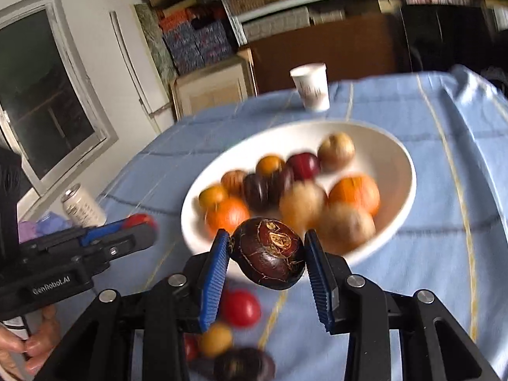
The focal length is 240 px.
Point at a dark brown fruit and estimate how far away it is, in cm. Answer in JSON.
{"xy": [269, 253], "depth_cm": 10.8}
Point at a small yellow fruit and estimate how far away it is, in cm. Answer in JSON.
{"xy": [217, 339], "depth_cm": 14.2}
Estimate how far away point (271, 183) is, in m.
0.24
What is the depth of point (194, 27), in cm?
137.2
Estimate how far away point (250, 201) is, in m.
0.24
